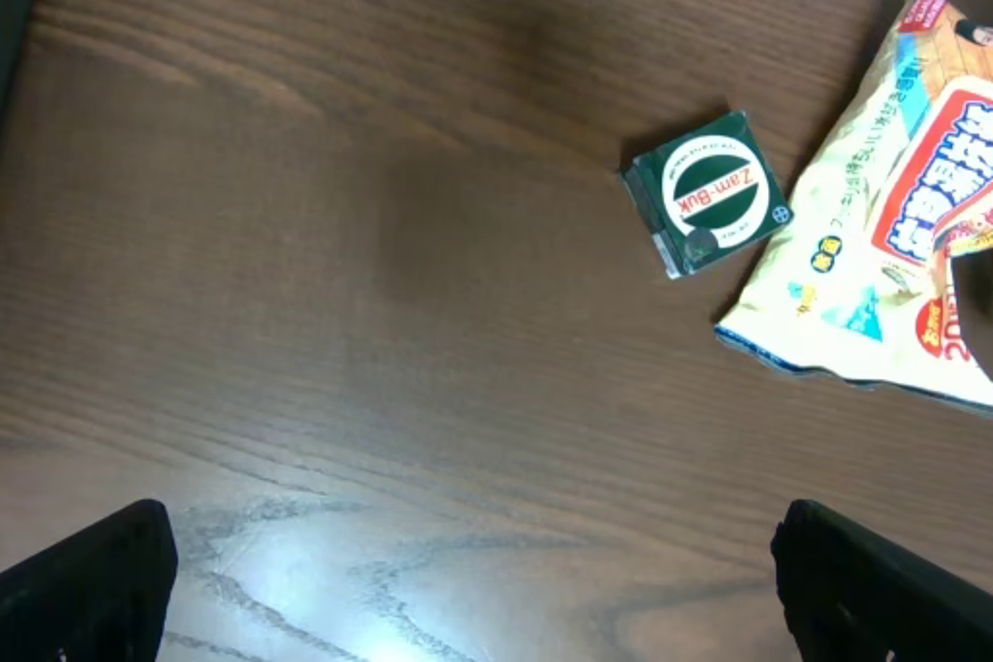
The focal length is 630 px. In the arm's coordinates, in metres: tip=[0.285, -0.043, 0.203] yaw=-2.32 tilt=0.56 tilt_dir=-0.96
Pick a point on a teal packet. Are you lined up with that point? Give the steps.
Teal packet: at (703, 184)
Where the gripper would land: (408, 424)
Gap right in the image ≈ 0.139 m
Gap up in the image ≈ 0.117 m
Image right, in the arm's axes = (cos(yaw), sin(yaw)) = (cos(-2.32), sin(-2.32)) = (-0.681, -0.732)
Image up, in the arm's axes = (-sin(yaw), cos(yaw)) = (0.732, -0.681)
Move = gap right × image right + gap up × image up = 0.139 × (-0.681, -0.732) + 0.117 × (0.732, -0.681) = (-0.009, -0.181) m
Target = tip + move = (0.285, -0.043) + (-0.009, -0.181) = (0.276, -0.224) m
Length of the move = √((-0.009)² + (-0.181)²) = 0.181 m
Lined up (within 0.02 m)? 0.181 ≥ 0.02, so no
